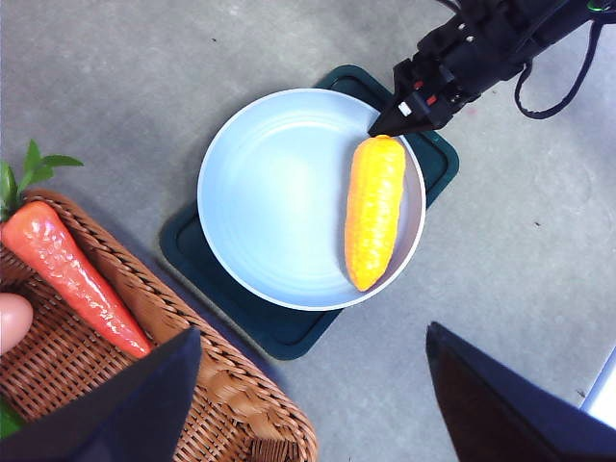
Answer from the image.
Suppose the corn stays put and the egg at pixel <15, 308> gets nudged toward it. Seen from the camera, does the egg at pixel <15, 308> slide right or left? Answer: Right.
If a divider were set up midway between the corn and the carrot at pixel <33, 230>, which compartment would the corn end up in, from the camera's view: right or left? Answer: Right.
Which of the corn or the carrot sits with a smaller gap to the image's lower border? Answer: The carrot.
